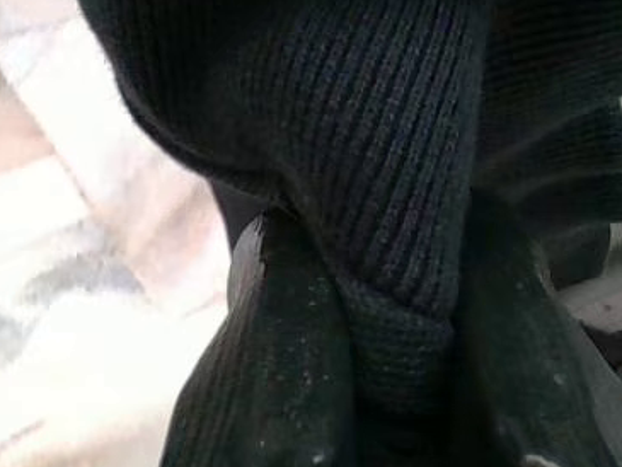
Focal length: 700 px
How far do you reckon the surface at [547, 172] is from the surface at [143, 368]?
roughly 0.769 metres
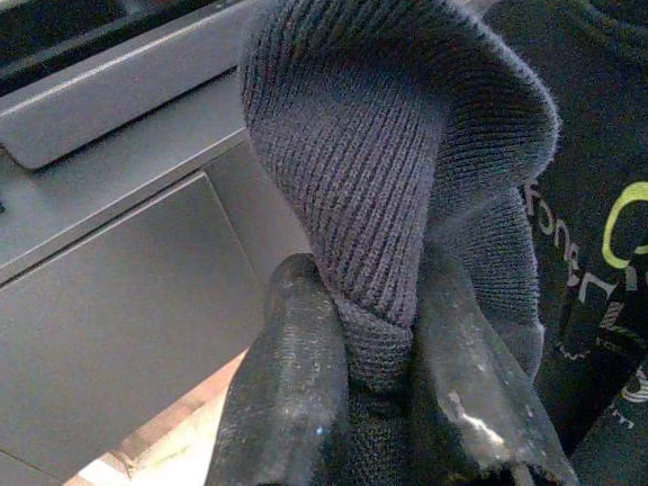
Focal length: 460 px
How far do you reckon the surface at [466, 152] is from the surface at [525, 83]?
roughly 0.015 metres
